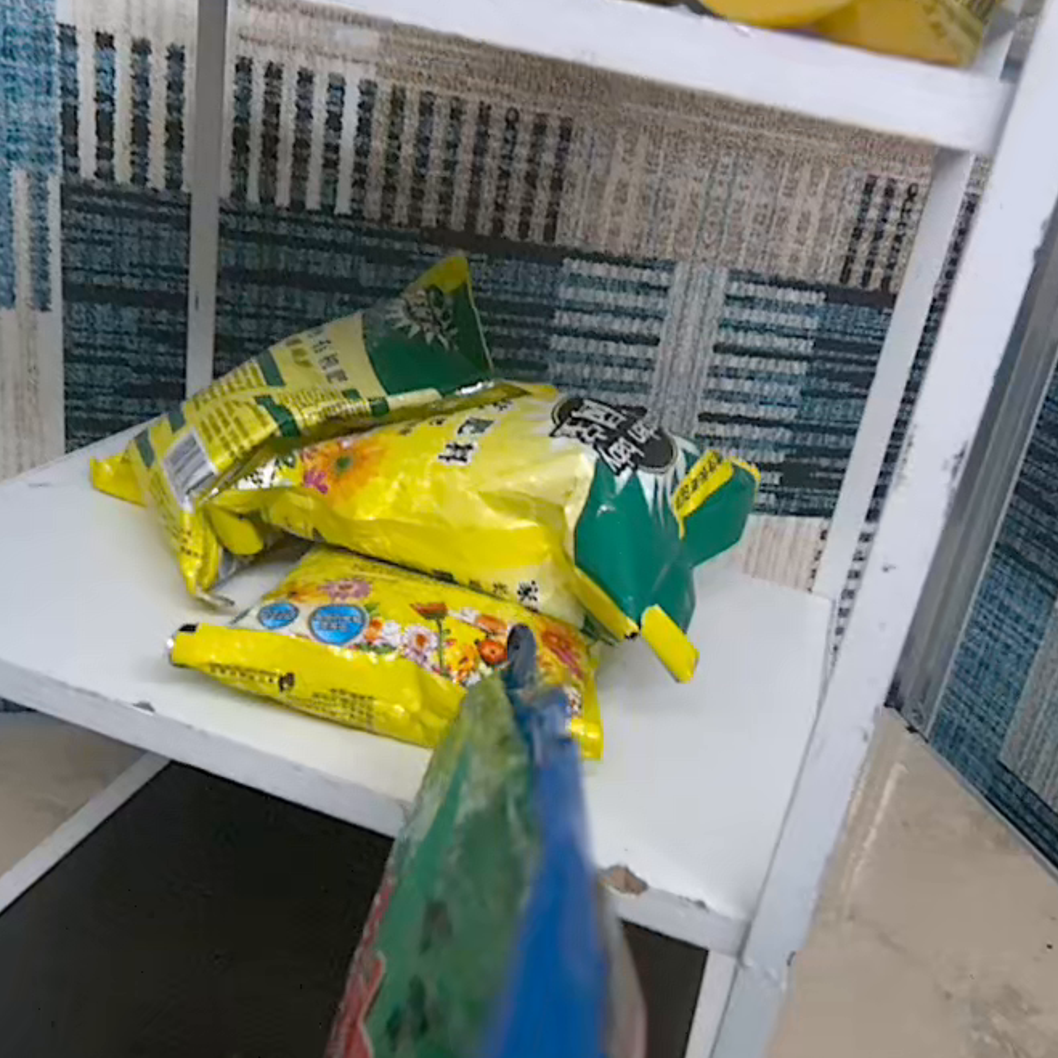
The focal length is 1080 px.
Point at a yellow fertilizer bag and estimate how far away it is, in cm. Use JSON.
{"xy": [365, 646], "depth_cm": 27.2}
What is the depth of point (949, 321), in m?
0.18
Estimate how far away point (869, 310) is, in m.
0.63
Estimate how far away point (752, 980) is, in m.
0.25
